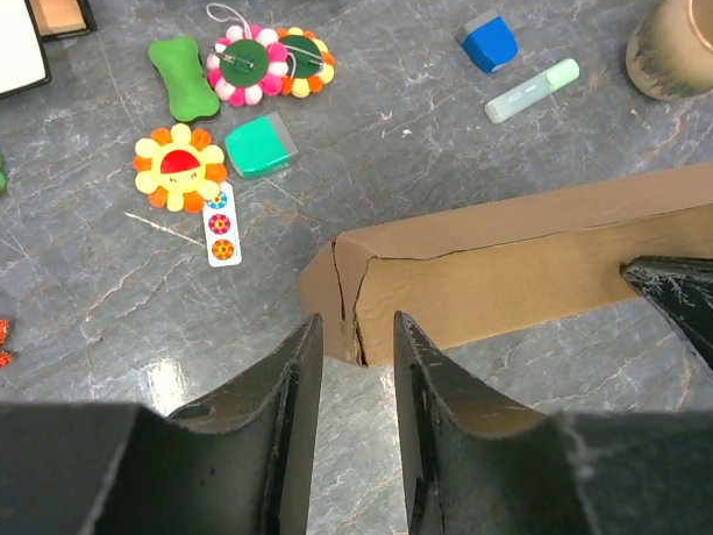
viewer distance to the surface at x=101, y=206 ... 36 centimetres
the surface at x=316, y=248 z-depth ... 39 centimetres
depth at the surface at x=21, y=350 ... 34 centimetres
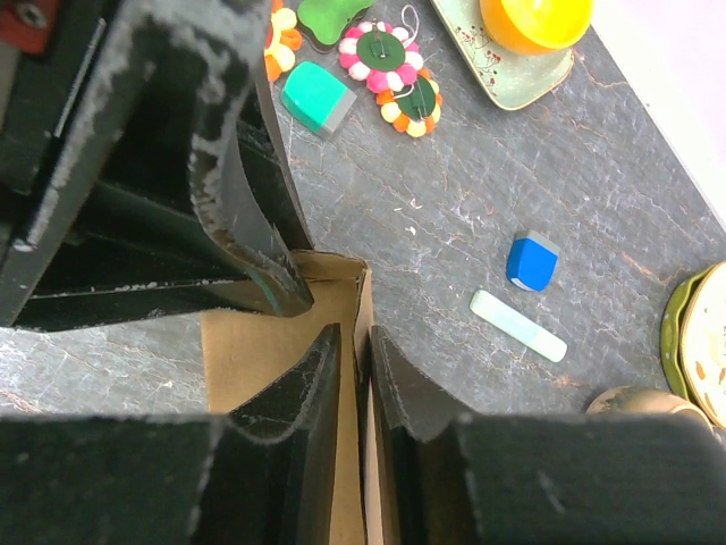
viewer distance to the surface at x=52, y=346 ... 29 centimetres
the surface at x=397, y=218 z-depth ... 39 centimetres
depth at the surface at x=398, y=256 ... 39 centimetres
